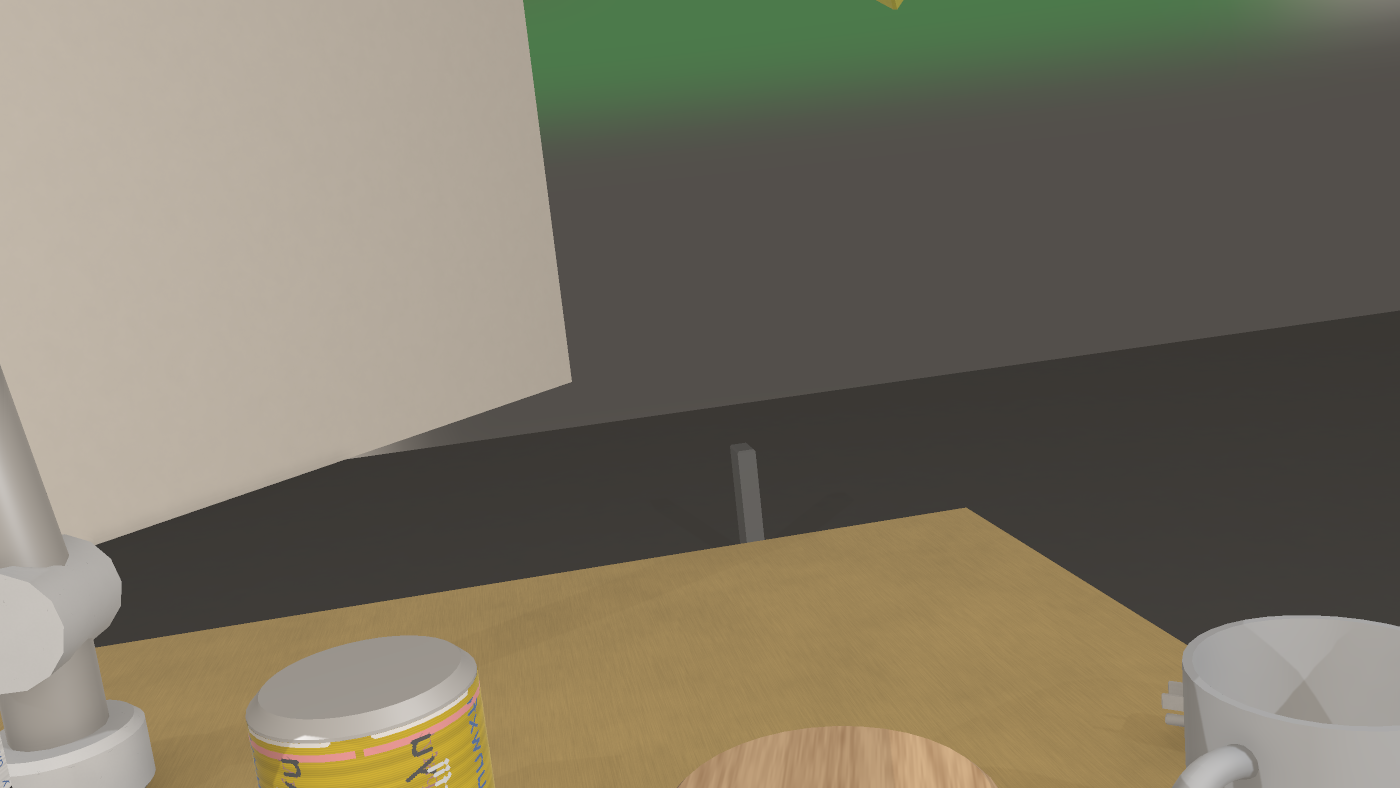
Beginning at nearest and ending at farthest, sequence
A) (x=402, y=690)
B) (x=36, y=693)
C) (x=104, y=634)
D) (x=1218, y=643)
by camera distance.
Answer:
1. (x=402, y=690)
2. (x=1218, y=643)
3. (x=36, y=693)
4. (x=104, y=634)

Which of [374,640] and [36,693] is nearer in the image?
[374,640]

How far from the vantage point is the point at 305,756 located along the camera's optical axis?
318 mm

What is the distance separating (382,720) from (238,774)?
0.293 meters

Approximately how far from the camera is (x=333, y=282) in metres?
4.494

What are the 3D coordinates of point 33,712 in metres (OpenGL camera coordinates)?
(-0.296, -0.142, -0.527)

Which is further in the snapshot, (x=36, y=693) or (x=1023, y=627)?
(x=1023, y=627)

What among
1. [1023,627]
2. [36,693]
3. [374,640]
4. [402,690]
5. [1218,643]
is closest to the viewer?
[402,690]

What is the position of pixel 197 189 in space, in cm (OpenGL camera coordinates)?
(-168.7, 68.6, -398.0)

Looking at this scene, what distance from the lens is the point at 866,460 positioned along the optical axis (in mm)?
3666

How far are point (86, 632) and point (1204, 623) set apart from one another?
2084mm

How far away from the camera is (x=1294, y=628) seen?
40.4 cm

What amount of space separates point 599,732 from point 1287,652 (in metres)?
0.305

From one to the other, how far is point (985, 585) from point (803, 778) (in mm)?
500

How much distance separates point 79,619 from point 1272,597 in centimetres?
225.3

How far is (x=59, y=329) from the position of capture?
11.692ft

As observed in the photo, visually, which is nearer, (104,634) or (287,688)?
(287,688)

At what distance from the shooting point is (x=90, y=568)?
550 mm

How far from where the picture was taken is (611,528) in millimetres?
3233

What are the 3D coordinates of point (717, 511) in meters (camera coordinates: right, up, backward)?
(0.048, -0.326, -3.286)

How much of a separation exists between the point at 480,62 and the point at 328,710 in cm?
521.8

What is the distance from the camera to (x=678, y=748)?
0.542 metres

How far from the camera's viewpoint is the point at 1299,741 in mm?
334
